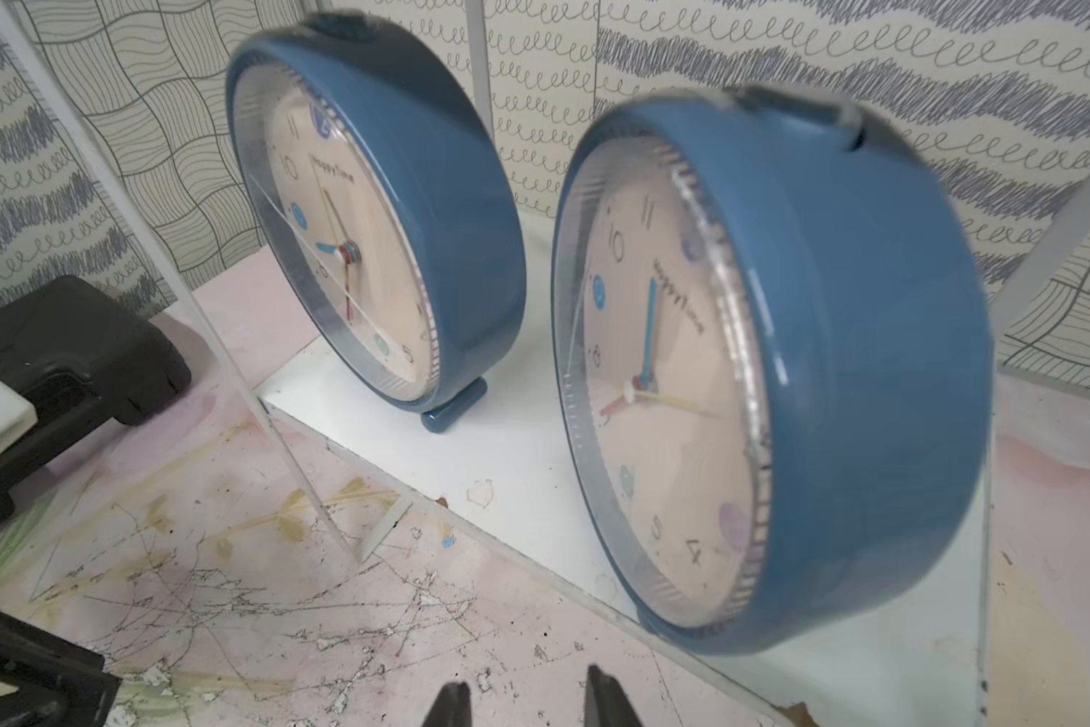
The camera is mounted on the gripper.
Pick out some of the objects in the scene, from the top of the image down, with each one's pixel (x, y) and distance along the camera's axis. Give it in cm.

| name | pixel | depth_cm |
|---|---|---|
| blue alarm clock | [377, 188] | 12.9 |
| blue alarm clock | [772, 346] | 7.0 |

